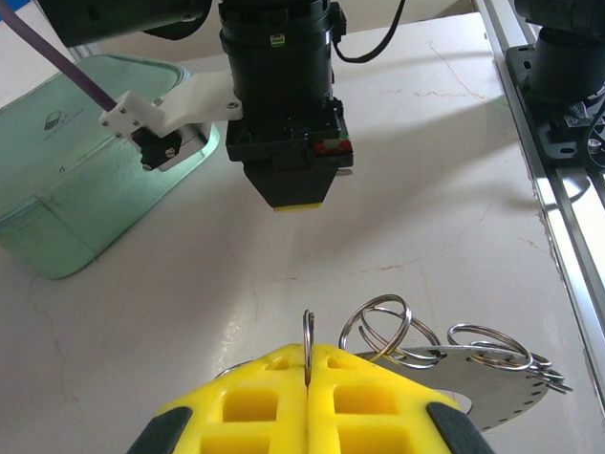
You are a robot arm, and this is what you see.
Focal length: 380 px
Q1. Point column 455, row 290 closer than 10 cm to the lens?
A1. No

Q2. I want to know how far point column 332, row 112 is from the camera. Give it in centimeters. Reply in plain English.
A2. Approximately 20.7 cm.

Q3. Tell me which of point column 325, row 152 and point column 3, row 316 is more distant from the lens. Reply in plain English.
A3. Point column 3, row 316, by depth.

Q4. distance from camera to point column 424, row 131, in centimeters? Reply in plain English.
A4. Looks like 38.4 cm.

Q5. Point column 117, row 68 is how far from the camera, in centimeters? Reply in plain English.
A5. Point column 117, row 68 sits about 45.6 cm away.

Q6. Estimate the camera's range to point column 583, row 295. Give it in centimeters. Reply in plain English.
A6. That's 24.5 cm.

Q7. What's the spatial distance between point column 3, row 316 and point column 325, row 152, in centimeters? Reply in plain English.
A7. Around 35.8 cm, point to point.

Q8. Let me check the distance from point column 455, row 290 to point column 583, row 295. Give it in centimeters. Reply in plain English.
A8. 7.9 cm

